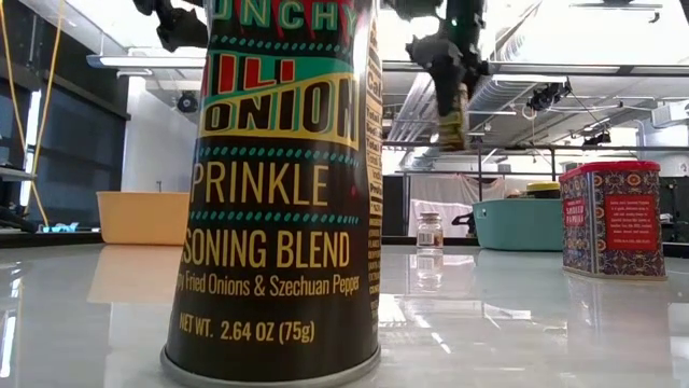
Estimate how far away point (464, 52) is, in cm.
51.9
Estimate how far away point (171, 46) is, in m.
0.477
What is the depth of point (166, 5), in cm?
43.9
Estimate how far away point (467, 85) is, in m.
0.569
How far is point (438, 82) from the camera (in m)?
0.535
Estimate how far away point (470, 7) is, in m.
0.508
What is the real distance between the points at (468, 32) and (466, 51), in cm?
2.7
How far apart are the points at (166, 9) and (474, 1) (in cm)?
42.0
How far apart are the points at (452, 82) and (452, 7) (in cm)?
11.1
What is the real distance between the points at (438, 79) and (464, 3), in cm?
10.8
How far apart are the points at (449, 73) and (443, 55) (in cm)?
6.2
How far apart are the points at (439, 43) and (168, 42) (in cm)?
36.2
